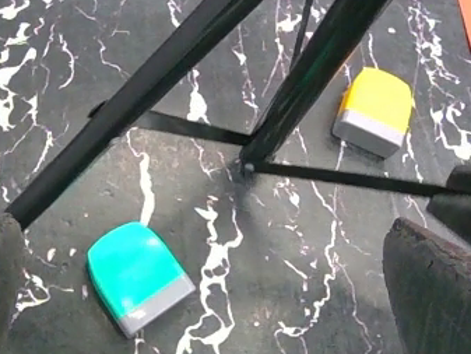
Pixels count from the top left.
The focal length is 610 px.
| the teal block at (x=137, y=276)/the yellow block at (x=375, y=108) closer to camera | the teal block |
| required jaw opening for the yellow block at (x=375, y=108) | 5 cm |
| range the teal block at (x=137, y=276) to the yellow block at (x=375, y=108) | 19 cm |
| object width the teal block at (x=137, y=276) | 4 cm |
